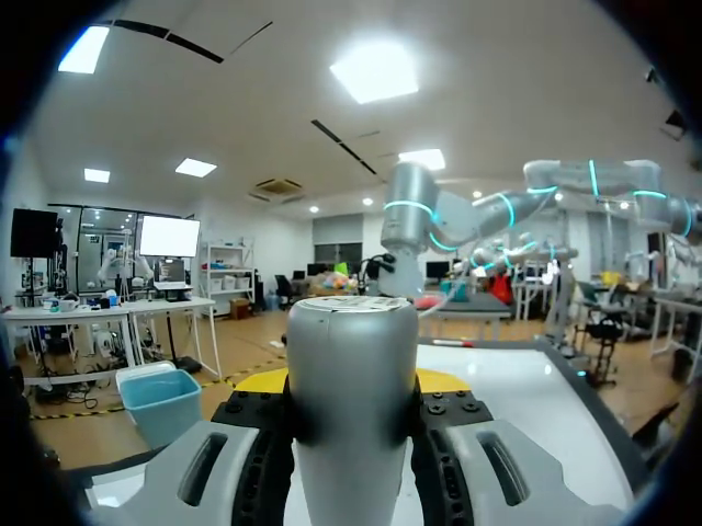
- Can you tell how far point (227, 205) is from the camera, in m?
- about 4.429m
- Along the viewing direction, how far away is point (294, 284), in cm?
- about 567.7cm
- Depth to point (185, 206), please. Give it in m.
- about 4.257m
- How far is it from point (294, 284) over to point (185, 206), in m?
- about 3.412m
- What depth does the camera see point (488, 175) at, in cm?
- about 324.8cm
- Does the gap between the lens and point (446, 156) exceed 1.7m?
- yes
